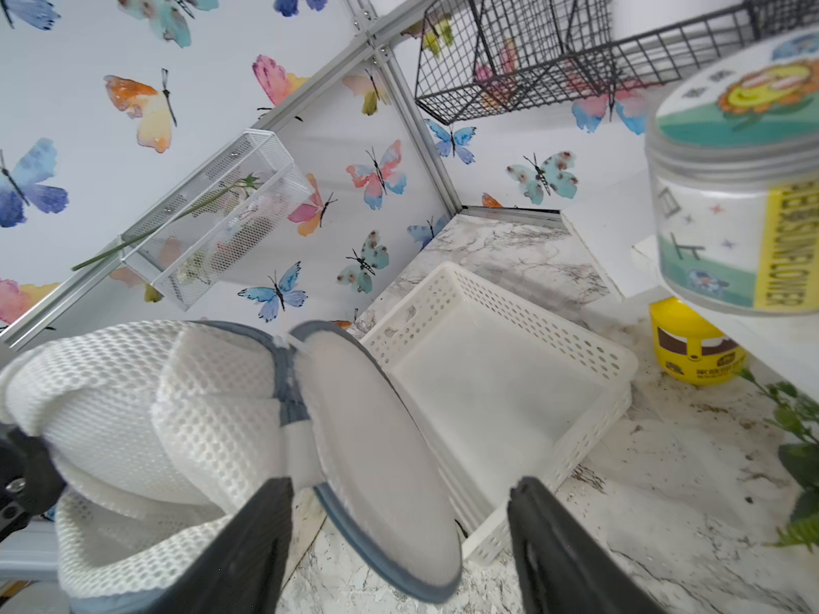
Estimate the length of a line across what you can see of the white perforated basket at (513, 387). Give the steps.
Actual size ≈ 33.4 cm
Edge pixels: (387, 314), (569, 473)
Size in pixels = √((569 - 387)² + (473 - 314)²) = 242 px
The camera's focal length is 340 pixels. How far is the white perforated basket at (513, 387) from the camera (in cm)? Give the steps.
Distance from the camera = focal length × actual size / size in pixels = 340 × 33.4 / 242 = 46.9 cm
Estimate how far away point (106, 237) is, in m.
0.579
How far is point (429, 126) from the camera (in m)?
0.779
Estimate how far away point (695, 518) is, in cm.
30.0
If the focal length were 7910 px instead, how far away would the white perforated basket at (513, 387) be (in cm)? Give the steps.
Distance from the camera = focal length × actual size / size in pixels = 7910 × 33.4 / 242 = 1091.7 cm
